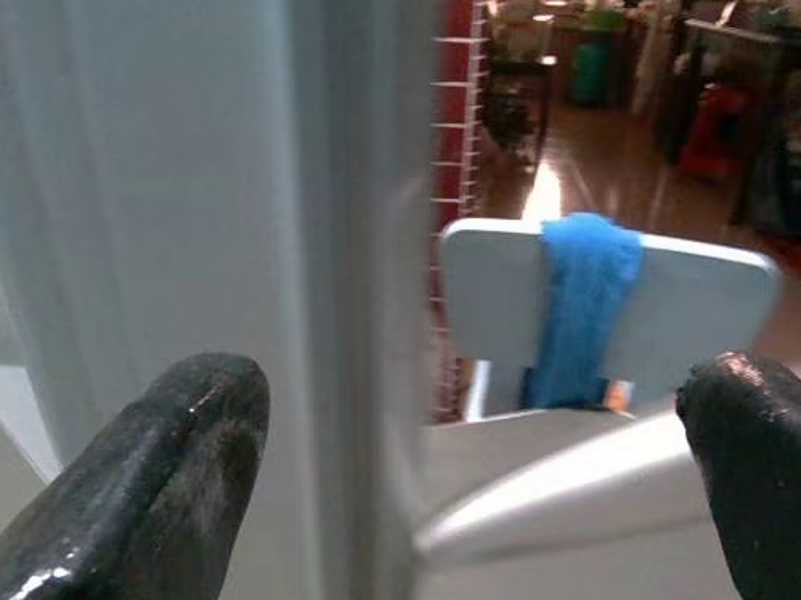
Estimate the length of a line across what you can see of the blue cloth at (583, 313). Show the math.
Actual size ~ 24.4 cm
Endpoints: (572, 406), (595, 213)
Apparent size = sqrt((595 - 572)**2 + (406 - 213)**2) = 194 px
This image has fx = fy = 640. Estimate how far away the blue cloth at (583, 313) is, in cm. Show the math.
Depth = focal length * actual size / apparent size = 640 * 24.4 / 194 = 80.5 cm
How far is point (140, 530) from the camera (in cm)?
6.1
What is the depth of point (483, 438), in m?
0.790
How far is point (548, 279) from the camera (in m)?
0.771
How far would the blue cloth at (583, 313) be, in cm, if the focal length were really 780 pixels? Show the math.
Depth = focal length * actual size / apparent size = 780 * 24.4 / 194 = 98.1 cm
